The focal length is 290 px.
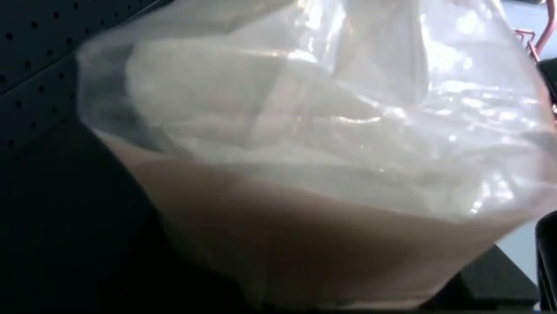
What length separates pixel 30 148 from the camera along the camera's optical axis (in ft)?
0.878

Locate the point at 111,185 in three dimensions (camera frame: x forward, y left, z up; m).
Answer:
(0.255, 0.149, -0.022)

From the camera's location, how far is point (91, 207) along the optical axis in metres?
0.240

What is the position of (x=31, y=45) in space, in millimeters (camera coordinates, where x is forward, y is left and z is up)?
(263, 227, 105)

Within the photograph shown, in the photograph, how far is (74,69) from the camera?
303 millimetres

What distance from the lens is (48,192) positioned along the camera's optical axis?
0.244 m

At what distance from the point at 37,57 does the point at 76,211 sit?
6.10 inches

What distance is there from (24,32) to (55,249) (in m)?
0.196

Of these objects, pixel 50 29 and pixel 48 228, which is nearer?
pixel 48 228

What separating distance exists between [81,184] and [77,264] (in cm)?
7.5

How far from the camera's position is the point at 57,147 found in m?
0.272

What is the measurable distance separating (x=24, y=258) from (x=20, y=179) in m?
0.081

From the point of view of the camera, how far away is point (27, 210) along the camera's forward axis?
230 millimetres

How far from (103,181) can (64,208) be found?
0.035m

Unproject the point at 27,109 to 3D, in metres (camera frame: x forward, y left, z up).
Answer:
(0.269, 0.236, 0.048)

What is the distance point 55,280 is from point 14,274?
28 millimetres

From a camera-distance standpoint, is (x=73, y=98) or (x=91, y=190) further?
(x=73, y=98)

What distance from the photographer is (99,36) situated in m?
0.318

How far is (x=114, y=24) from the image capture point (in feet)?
1.110

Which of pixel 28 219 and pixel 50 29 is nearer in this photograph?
pixel 28 219

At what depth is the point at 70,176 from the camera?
256 millimetres
